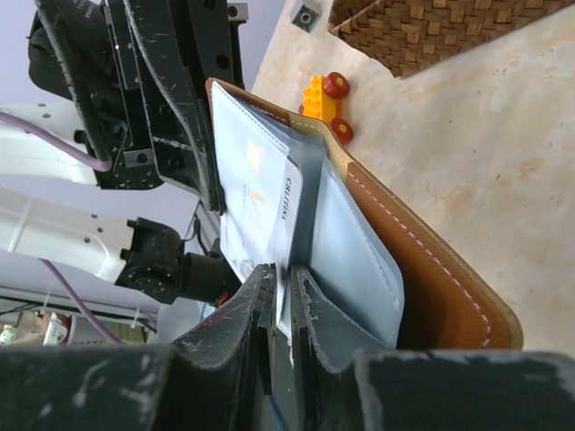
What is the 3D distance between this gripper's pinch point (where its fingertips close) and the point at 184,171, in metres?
0.11

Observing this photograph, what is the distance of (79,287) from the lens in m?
0.78

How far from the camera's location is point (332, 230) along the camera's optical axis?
117 mm

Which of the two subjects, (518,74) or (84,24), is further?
(84,24)

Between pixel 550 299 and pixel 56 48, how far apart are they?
33.1 cm

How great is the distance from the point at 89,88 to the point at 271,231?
0.22 metres

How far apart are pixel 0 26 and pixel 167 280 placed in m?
0.50

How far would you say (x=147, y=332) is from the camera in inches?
34.26

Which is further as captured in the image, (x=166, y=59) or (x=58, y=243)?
(x=58, y=243)

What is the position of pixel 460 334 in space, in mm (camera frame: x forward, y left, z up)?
(86, -39, -27)

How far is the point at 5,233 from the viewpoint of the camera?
401 millimetres

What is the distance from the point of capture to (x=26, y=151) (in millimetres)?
327

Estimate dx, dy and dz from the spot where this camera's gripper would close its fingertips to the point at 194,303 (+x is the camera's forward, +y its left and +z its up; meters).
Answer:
(0.523, 0.158, -0.131)

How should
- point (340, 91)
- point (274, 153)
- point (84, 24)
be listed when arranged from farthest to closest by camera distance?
point (340, 91) > point (84, 24) > point (274, 153)

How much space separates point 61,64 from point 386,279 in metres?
0.28

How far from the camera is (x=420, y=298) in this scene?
94 mm

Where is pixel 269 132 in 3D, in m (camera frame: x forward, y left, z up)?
(0.127, 0.006, 0.027)

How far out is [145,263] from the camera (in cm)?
45.7

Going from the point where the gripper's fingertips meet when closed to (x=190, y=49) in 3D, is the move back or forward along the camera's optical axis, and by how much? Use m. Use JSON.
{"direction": "forward", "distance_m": 0.061}

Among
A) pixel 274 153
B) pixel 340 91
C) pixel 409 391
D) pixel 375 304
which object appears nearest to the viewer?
pixel 409 391

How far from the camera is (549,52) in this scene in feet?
0.74

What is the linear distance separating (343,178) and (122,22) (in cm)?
17.2

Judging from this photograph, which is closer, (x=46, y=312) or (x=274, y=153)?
(x=274, y=153)

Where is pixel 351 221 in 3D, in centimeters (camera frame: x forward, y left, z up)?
(10.8, -1.8, -0.2)

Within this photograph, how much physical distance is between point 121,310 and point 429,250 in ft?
2.80

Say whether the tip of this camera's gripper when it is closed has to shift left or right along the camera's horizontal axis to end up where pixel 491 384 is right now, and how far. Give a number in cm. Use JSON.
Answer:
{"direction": "right", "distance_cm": 1.9}

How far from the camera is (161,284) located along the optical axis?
47.5 centimetres
